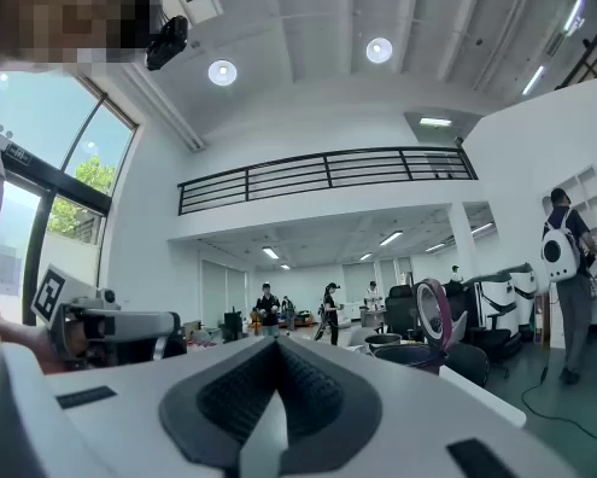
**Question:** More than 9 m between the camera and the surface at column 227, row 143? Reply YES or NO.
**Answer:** NO.

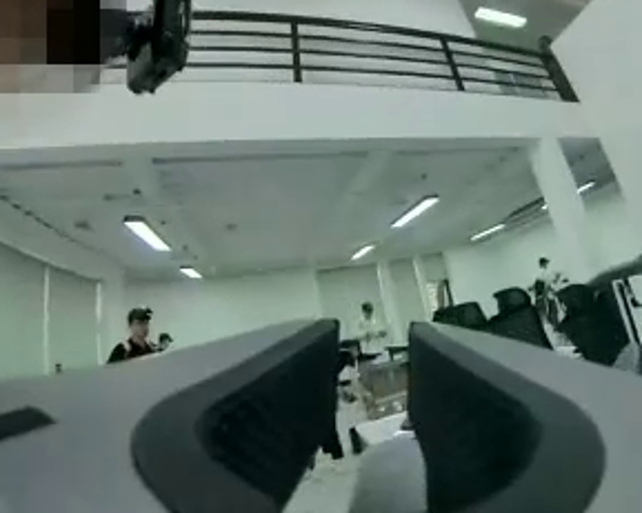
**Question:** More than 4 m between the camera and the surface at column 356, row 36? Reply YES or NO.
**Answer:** NO.

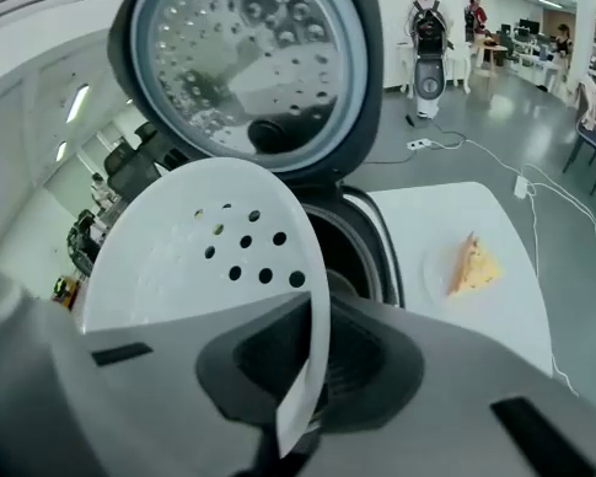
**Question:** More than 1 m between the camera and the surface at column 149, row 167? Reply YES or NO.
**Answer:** YES.

